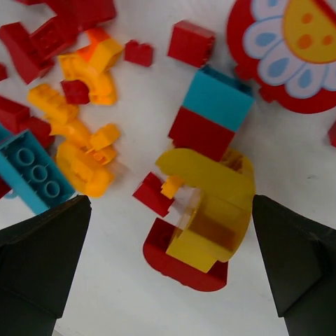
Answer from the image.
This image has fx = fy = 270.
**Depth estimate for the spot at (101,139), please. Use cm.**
Close to 19.7 cm.

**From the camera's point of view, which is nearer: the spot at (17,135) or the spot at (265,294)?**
the spot at (17,135)

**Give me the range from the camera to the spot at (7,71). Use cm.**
It's about 20.7 cm away.

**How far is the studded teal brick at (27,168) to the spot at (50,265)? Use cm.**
Somewhere around 12.3 cm.

